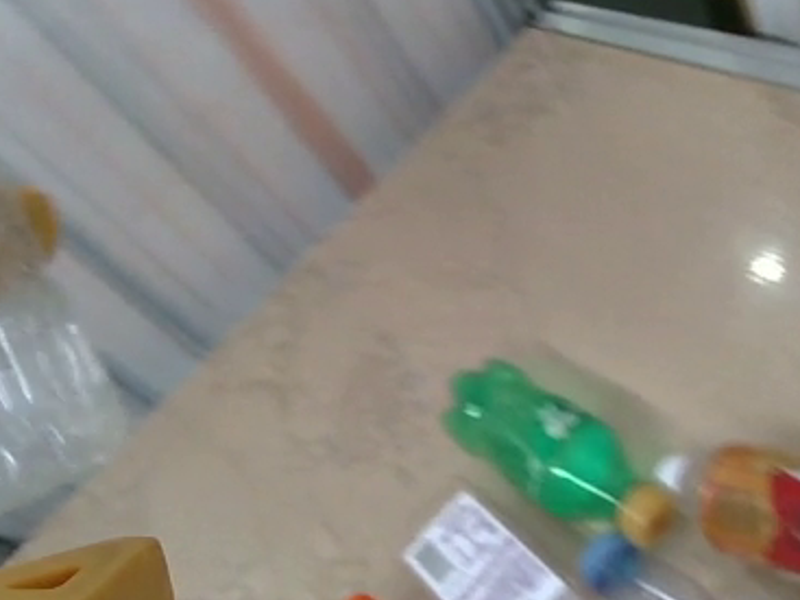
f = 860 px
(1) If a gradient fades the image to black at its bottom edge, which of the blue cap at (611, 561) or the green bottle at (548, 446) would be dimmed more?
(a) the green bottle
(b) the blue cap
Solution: b
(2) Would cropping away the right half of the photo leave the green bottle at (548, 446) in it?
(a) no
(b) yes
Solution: a
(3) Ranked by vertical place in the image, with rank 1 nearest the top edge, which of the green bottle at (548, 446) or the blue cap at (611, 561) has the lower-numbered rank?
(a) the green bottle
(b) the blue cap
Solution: a
